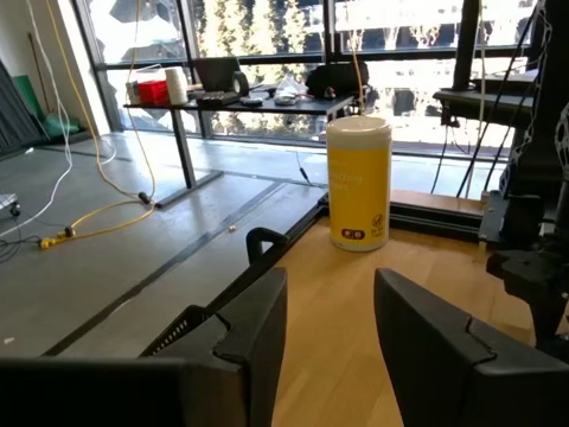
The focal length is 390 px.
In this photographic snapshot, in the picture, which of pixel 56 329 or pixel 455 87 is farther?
pixel 56 329

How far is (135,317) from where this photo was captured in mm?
1827

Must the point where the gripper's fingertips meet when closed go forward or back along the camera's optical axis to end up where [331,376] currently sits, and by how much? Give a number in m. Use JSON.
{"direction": "forward", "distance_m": 0.334}

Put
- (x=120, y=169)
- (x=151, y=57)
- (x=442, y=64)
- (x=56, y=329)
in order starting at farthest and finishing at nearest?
(x=151, y=57) > (x=120, y=169) > (x=442, y=64) > (x=56, y=329)

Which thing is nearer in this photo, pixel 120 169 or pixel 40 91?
pixel 120 169

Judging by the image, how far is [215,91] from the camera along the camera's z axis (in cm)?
258.5

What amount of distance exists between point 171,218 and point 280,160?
124.9 cm

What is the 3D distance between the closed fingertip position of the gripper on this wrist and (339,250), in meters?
0.572

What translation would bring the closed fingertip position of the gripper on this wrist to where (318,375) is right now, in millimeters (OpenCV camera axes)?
(27, 169, 336)

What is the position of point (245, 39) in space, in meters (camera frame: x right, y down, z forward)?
(-0.352, -1.591, 3.529)

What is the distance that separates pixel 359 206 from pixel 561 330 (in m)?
0.318

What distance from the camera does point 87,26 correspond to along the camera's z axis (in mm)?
4272

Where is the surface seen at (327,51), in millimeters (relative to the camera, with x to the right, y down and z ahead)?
(360, -1342, 3181)

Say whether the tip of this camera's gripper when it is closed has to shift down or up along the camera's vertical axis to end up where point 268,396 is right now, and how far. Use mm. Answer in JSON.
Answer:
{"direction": "down", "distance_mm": 18}

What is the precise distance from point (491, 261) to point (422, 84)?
2.839 m

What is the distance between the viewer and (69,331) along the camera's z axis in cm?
177.5

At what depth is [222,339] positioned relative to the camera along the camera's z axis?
0.064m

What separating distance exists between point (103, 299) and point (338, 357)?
5.990 feet

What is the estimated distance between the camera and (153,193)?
3.174 metres

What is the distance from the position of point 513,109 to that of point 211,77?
84.18 inches

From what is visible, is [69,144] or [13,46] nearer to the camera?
[13,46]

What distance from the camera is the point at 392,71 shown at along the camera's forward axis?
9.929 ft

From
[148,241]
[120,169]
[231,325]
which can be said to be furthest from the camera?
[120,169]

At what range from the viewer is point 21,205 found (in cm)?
314.8

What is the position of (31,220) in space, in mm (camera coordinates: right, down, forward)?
(-1903, 50, 2909)

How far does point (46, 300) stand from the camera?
1998 mm

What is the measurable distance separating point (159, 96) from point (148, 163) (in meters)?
1.432
